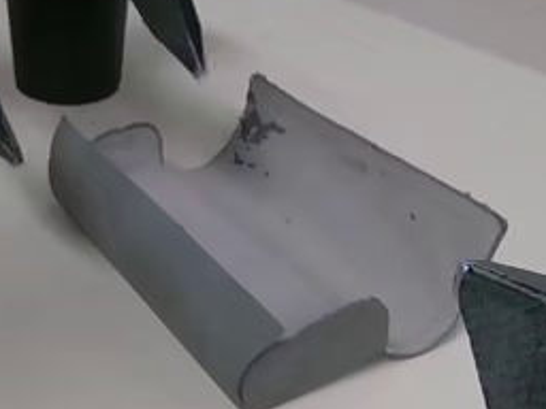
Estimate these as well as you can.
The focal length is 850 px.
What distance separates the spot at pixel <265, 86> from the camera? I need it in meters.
Approximately 0.384 meters.
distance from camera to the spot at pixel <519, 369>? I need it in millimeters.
Approximately 92 millimeters.
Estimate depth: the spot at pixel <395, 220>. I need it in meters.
Approximately 0.347 meters.
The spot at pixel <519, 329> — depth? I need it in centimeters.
Approximately 9.3 centimeters.
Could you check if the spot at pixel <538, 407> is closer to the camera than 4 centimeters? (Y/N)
N.
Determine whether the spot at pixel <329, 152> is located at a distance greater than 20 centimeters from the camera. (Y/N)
Y.
